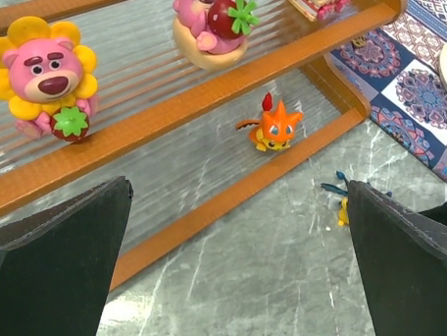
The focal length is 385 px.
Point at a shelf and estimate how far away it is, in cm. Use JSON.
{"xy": [188, 91], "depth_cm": 27.2}
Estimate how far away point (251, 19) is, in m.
0.26
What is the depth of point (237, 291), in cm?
36.3
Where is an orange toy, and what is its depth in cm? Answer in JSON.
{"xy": [274, 125], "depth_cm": 37.5}
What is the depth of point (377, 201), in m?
0.12
